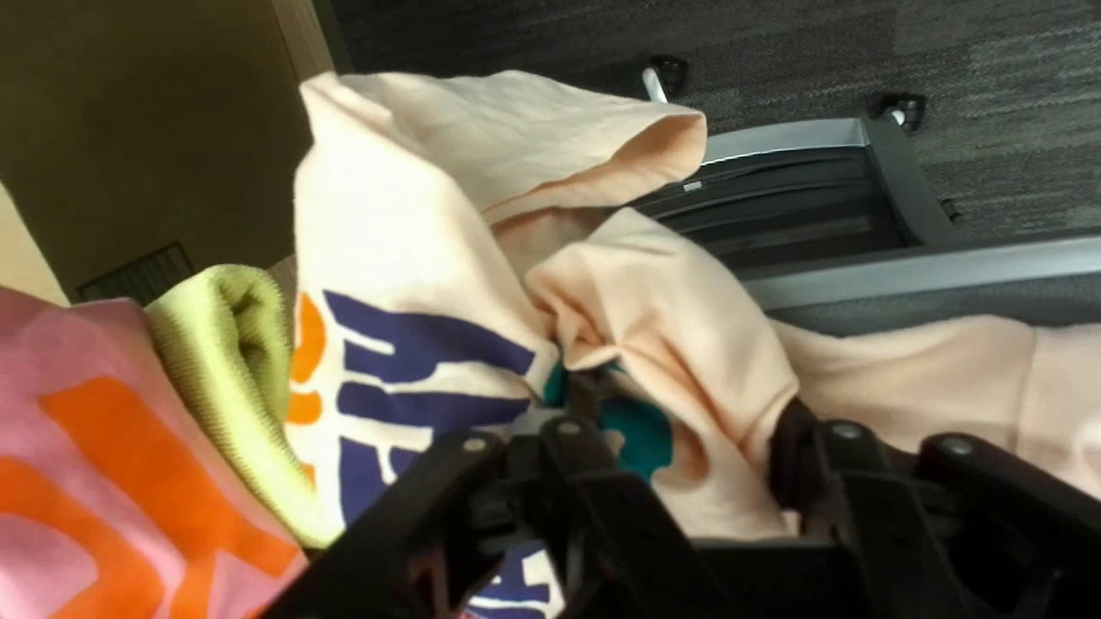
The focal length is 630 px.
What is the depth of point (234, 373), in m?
0.197
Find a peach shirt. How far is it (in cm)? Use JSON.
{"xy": [671, 284], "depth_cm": 14.4}
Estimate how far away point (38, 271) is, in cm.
33.8
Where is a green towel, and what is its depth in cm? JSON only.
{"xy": [224, 361], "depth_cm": 19.6}
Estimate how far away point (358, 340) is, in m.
0.154
